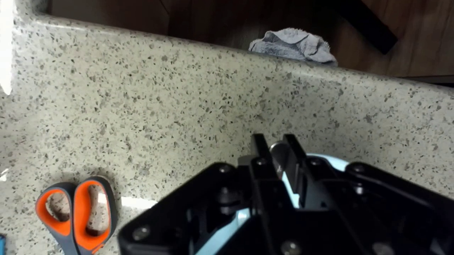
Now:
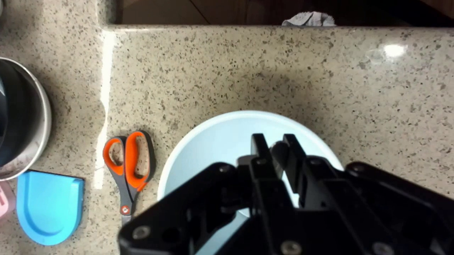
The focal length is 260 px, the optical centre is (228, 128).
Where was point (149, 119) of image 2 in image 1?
[107, 160]
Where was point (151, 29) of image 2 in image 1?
[110, 35]
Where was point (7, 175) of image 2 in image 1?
out of view
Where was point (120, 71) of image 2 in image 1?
[59, 90]
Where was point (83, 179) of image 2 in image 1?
[3, 236]
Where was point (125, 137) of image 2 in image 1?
[70, 185]
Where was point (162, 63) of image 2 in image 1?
[127, 88]
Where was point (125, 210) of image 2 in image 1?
out of view
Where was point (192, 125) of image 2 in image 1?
[169, 171]
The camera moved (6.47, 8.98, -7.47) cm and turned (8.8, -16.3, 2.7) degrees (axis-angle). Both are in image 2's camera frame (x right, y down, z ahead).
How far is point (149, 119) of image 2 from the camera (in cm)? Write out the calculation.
Same point in image 1: (107, 160)
Lens distortion: small
Corrected for the turn = (107, 160) rotated by (-8.8, 16.3, -2.7) degrees = (189, 201)
Shift in y = 201 − 119 = 82 px
Pixels from centre = 201 − 128 = 73 px
Depth = (focal length × move down − pixels from centre × move ahead) / shift = (260 × 8.98 − 73 × (-7.47)) / 82 = (2334.8 − (-545.31)) / 82 = 2880.11 / 82 = 35.1 cm
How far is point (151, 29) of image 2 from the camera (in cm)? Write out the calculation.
Same point in image 1: (110, 35)
Lens distortion: small
Corrected for the turn = (110, 35) rotated by (-8.8, 16.3, -2.7) degrees = (191, 87)
Shift in y = 87 − 29 = 58 px
Pixels from centre = 87 − 128 = -41 px
Depth = (focal length × move down − pixels from centre × move ahead) / shift = (260 × 8.98 − (-41) × (-7.47)) / 58 = (2334.8 − 306.27) / 58 = 2028.53 / 58 = 35.0 cm
